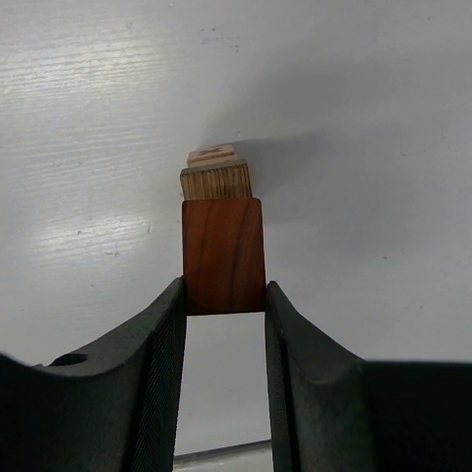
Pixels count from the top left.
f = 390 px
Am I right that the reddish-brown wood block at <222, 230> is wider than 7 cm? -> Nope.
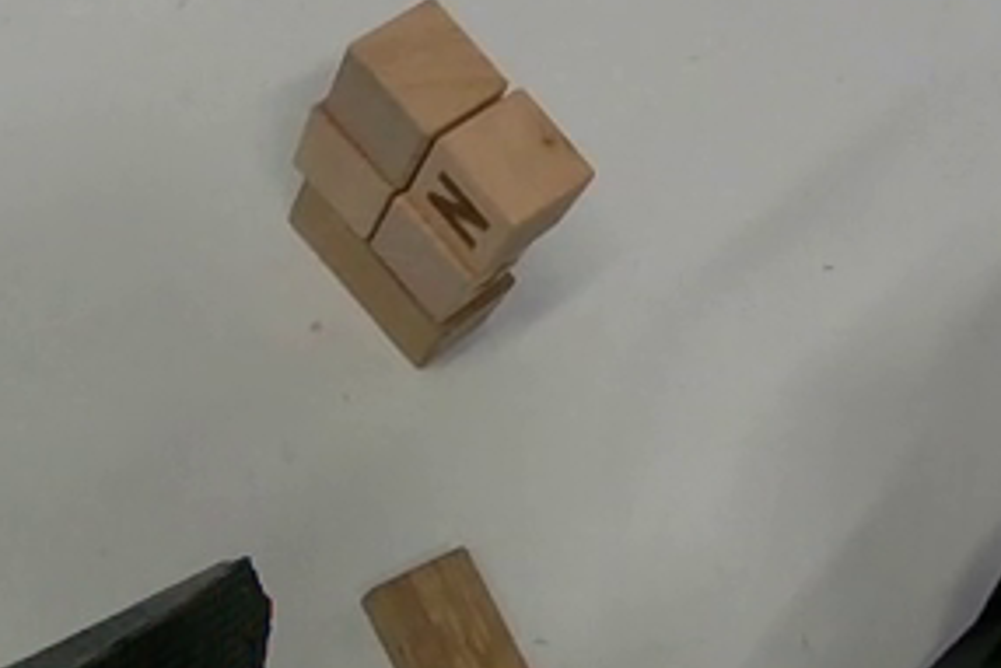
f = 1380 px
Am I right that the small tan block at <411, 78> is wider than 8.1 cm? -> Nope.
